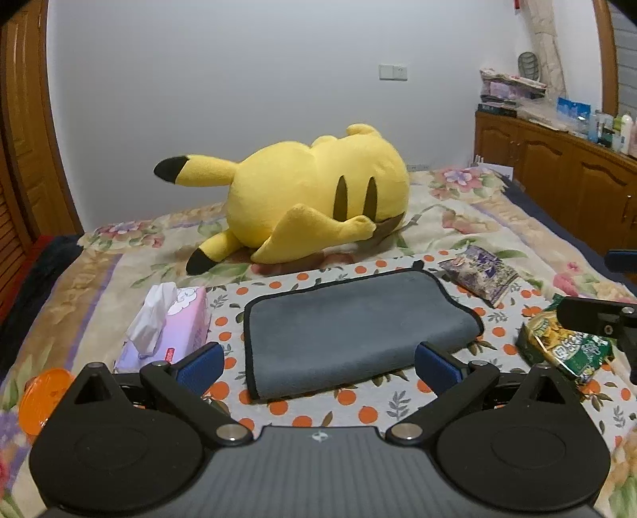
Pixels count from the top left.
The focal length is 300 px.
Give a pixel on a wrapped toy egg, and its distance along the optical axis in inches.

I don't see a wrapped toy egg.

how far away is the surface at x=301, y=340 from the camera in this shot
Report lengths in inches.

It's roughly 14.2 inches from the lens.

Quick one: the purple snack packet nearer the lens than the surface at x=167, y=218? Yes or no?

yes

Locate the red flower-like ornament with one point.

I can't see the red flower-like ornament here.

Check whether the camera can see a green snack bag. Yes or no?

yes

